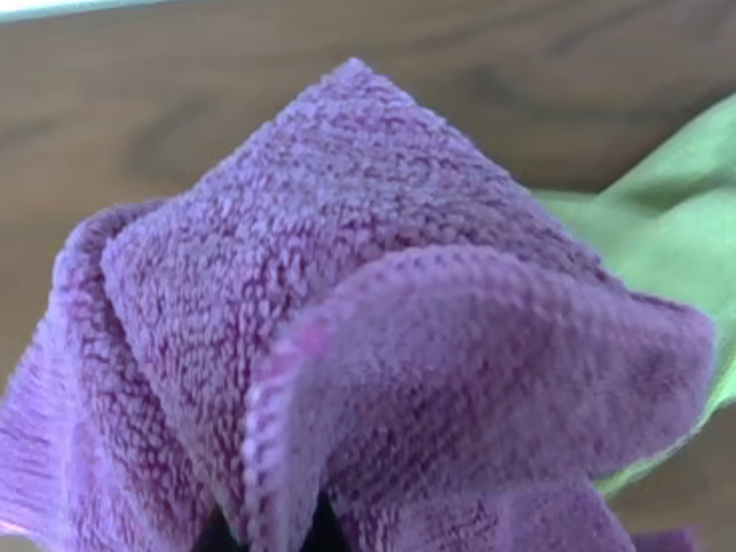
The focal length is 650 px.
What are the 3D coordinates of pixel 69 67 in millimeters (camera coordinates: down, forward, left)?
(-107, 317, 152)

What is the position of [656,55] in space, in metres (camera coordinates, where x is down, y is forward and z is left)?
(-0.106, 0.343, -0.137)

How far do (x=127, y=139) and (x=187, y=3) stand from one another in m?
0.08

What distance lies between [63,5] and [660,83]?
11.91 inches

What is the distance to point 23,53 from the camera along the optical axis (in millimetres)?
317

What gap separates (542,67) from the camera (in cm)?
33.6

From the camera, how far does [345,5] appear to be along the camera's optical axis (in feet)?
1.11

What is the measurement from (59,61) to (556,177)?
9.90 inches

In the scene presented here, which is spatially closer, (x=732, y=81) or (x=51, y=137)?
(x=51, y=137)

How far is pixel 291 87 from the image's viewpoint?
322 mm

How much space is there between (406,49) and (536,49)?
0.06m

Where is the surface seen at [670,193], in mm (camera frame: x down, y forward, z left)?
(-33, 290, -122)

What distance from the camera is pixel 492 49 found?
33.7 cm

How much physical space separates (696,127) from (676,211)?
5.6 cm

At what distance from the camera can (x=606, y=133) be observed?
32.7 centimetres

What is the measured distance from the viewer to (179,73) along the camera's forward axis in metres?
0.32

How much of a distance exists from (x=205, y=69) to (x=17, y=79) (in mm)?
97

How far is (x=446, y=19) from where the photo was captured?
0.34 m

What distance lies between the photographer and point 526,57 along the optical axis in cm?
33.8
